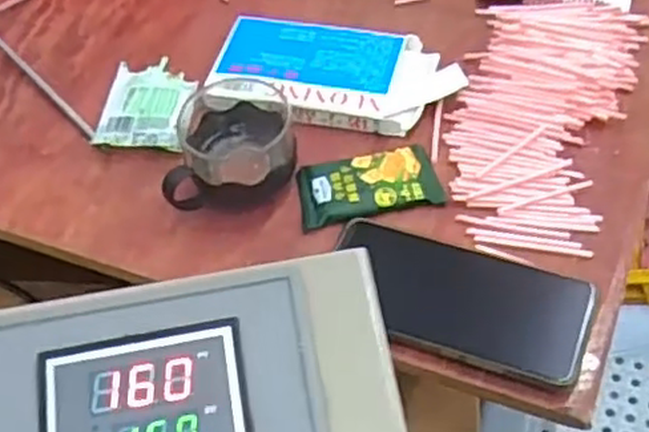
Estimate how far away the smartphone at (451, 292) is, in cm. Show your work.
Edge pixels: (337, 248), (591, 320)
Physical size across the view ≈ 16.3 cm
Apparent size = √((591 - 337)² + (320 - 248)²) = 264 px
Focal length ≈ 790 px
Depth = focal length × physical size / apparent size = 790 × 16.3 / 264 = 48.8 cm
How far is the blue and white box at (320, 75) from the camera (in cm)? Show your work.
Edge pixels: (217, 55), (464, 87)
Physical size across the view ≈ 18.7 cm
Apparent size = √((464 - 217)² + (87 - 55)²) = 249 px
Depth = focal length × physical size / apparent size = 790 × 18.7 / 249 = 59.3 cm
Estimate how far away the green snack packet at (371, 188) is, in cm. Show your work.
Edge pixels: (300, 201), (435, 172)
Physical size across the view ≈ 9.4 cm
Apparent size = √((435 - 300)² + (201 - 172)²) = 138 px
Depth = focal length × physical size / apparent size = 790 × 9.4 / 138 = 53.8 cm
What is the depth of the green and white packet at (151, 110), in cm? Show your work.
Edge pixels: (165, 56), (139, 148)
Physical size across the view ≈ 7.2 cm
Apparent size = √((165 - 139)² + (148 - 56)²) = 96 px
Depth = focal length × physical size / apparent size = 790 × 7.2 / 96 = 59.2 cm
